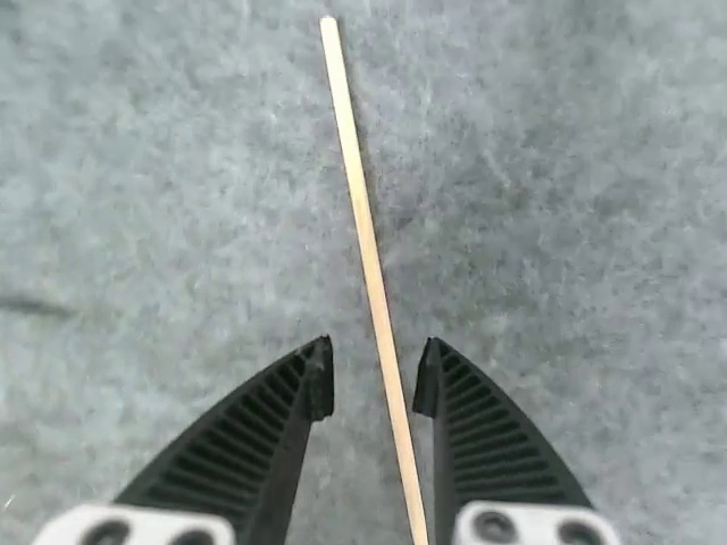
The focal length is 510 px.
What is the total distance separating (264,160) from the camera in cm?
18.1

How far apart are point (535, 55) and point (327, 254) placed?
0.339 ft

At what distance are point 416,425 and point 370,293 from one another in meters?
0.051

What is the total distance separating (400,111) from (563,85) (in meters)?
0.060

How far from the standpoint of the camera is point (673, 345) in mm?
193

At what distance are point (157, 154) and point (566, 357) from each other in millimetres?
163

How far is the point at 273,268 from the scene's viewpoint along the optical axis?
183mm

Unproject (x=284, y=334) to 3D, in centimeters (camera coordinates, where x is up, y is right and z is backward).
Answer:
(-2.2, -3.2, -18.3)

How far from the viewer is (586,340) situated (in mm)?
191

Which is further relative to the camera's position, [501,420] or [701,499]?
[701,499]

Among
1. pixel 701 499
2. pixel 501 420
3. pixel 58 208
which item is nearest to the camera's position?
pixel 501 420

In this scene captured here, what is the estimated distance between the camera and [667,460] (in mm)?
195

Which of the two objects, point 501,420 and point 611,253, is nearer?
point 501,420

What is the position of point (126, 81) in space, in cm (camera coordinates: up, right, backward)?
(6.6, -8.5, -17.6)

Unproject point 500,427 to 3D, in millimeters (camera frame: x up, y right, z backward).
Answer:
(-29, 24, -98)

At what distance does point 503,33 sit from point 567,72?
0.088ft

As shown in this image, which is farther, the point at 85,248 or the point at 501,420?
the point at 85,248

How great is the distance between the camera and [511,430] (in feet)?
0.316

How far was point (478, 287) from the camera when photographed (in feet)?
0.614

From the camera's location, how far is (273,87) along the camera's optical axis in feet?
0.589

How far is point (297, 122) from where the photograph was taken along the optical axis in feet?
0.593

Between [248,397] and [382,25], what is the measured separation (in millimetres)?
139

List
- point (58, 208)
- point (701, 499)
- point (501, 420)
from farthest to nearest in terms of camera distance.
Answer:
point (701, 499)
point (58, 208)
point (501, 420)
